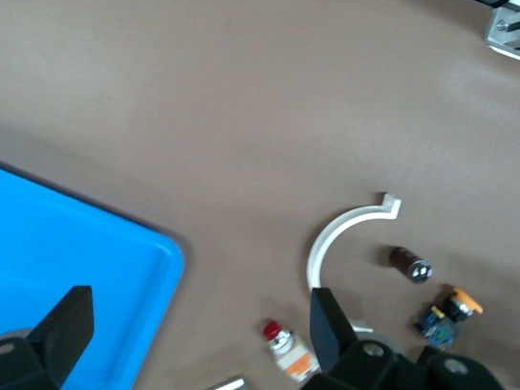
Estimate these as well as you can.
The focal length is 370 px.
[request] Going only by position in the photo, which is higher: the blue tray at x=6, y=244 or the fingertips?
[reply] the blue tray at x=6, y=244
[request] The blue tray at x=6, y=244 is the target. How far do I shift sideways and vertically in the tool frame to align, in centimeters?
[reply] left 25.4, down 5.5
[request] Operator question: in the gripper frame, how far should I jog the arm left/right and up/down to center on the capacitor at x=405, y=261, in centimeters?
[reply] right 22.8, down 7.6
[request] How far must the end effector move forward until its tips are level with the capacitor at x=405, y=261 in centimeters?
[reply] 27.5
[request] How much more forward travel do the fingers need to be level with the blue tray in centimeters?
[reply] 27.6
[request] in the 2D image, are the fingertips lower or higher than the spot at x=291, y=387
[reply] higher
